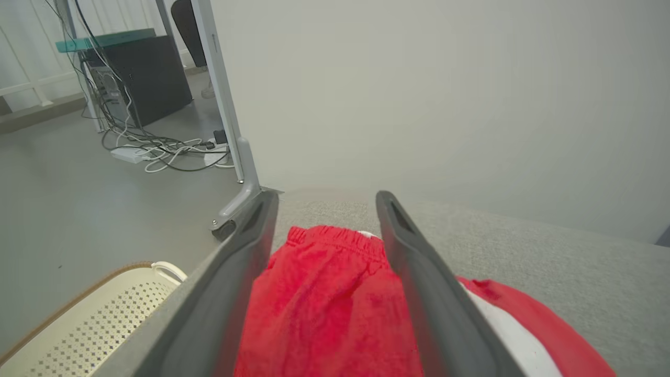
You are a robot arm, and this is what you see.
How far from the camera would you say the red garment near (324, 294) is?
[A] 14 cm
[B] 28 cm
A
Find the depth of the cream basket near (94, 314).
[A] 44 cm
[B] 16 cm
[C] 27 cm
A
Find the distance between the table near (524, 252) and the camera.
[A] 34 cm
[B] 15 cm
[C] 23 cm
C
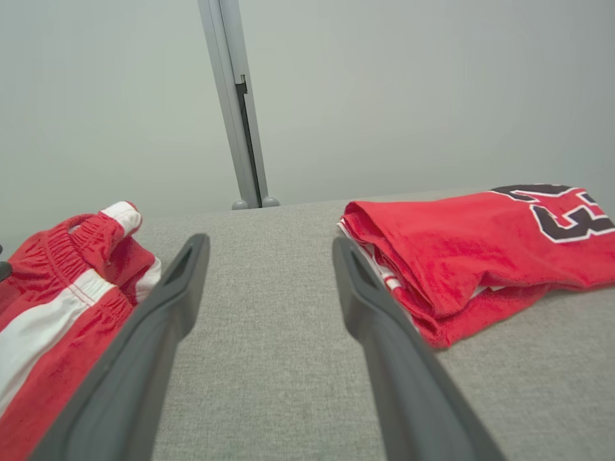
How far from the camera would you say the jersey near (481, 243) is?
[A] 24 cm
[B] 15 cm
A
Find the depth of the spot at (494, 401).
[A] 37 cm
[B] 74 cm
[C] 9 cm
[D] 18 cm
D
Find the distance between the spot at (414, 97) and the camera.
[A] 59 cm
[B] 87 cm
A
